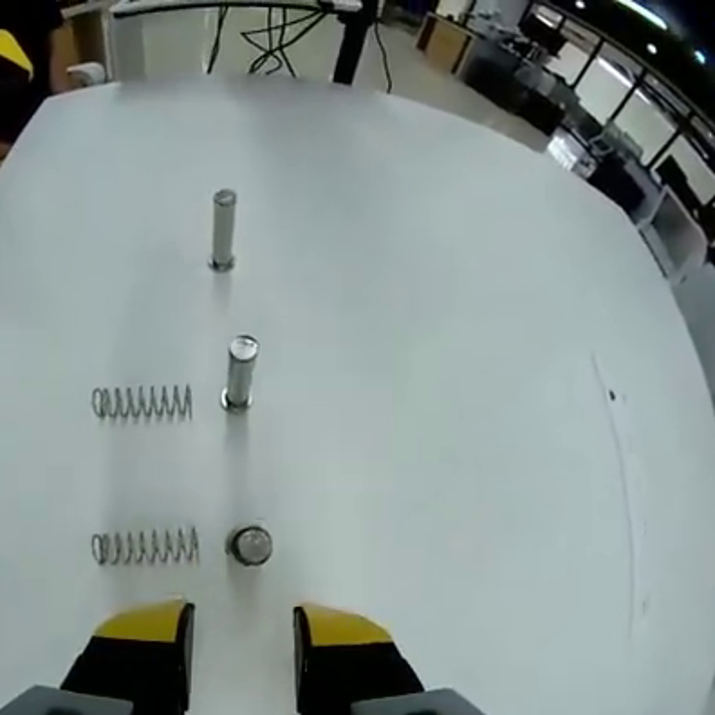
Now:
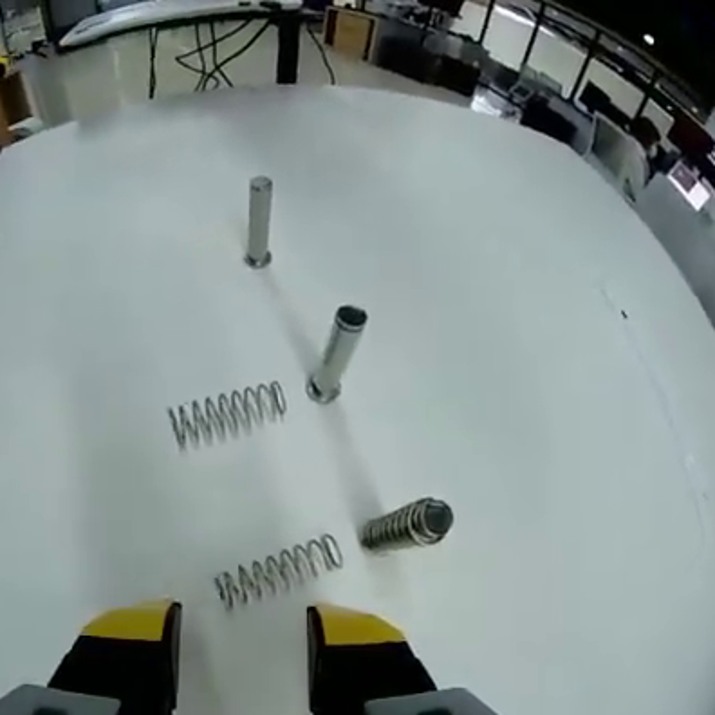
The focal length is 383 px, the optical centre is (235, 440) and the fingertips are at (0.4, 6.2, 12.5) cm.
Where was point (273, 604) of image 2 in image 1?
[138, 572]
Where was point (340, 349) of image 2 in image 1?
[237, 375]
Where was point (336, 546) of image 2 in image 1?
[196, 540]
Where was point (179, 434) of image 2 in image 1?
[99, 413]
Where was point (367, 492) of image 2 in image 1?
[249, 502]
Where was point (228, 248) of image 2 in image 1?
[199, 245]
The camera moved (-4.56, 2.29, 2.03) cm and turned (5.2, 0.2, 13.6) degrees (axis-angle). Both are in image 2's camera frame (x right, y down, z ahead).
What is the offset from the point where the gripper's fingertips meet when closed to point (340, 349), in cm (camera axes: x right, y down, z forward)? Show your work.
In image 1: (237, 375)
Lens distortion: small
Without the rotation = (237, 375) rotated by (-5.2, -0.2, -13.6) degrees = (225, 411)
Disparity in x = 225 − 340 = -115 px
Pixels from centre = 225 − 235 = -10 px
Depth = (focal length × move right − pixels from centre × move ahead) / disparity = (383 × (-4.56) − (-10) × 2.03) / (-115) = (-1746.48 − (-20.3)) / (-115) = -1726.18 / (-115) = 15.0 cm
Right of the camera ≈ 4.3 cm
Down from the camera ≈ -3.8 cm
Offset = (right, down, depth) − fingertips = (4.3, -3.8, 15.0) − (0.4, 6.2, 12.5) = (3.9, -10.0, 2.5) cm
Is that point where the fingertips would close? no
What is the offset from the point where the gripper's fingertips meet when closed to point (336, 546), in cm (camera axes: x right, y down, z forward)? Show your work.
In image 1: (196, 540)
Lens distortion: small
Without the rotation = (196, 540) rotated by (-5.2, -0.2, -13.6) degrees = (223, 585)
Disparity in x = 223 − 336 = -113 px
Pixels from centre = 223 − 235 = -12 px
Depth = (focal length × move right − pixels from centre × move ahead) / disparity = (383 × (-4.56) − (-12) × 2.03) / (-113) = (-1746.48 − (-24.36)) / (-113) = -1722.12 / (-113) = 15.2 cm
Right of the camera ≈ 4.3 cm
Down from the camera ≈ 4.4 cm
Offset = (right, down, depth) − fingertips = (4.3, 4.4, 15.2) − (0.4, 6.2, 12.5) = (3.9, -1.8, 2.7) cm
Is that point where the fingertips would close? no
